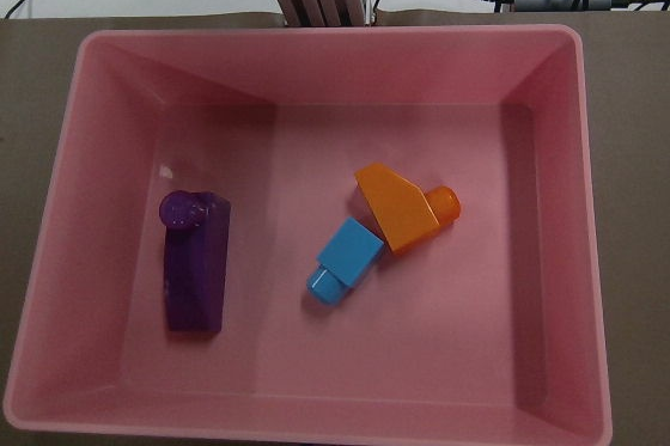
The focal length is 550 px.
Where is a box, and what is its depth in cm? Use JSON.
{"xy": [467, 341], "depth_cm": 38.4}
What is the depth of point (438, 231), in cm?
39.2
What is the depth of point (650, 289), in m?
0.39
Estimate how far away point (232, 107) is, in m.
0.45
